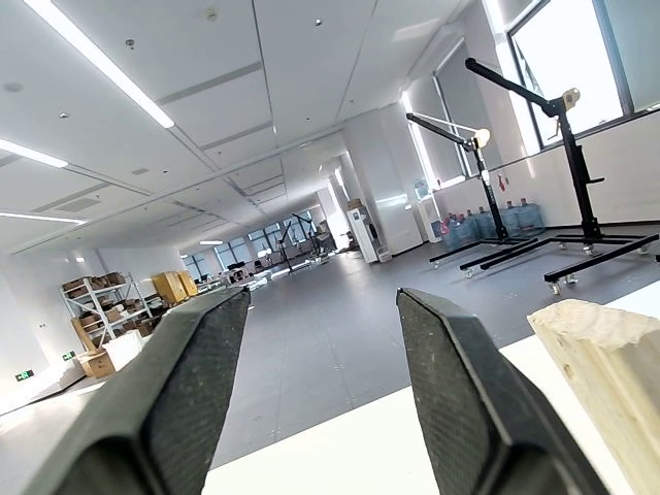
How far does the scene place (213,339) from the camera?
0.238ft

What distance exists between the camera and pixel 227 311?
0.263 feet

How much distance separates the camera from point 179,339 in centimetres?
6.4

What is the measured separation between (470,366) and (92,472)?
2.58 inches

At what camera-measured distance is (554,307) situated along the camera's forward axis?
186 millimetres

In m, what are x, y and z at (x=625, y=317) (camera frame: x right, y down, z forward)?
(0.142, 0.022, 0.150)

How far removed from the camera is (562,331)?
16.3 centimetres

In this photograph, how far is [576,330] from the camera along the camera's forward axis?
6.20 inches

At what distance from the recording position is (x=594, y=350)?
0.15 metres

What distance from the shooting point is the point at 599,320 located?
15.6cm

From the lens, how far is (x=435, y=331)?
7.2cm

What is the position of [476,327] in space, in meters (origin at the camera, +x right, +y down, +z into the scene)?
(0.032, 0.012, 0.068)

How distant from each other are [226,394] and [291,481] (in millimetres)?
378

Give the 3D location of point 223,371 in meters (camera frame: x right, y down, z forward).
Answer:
(-0.026, 0.025, 0.078)
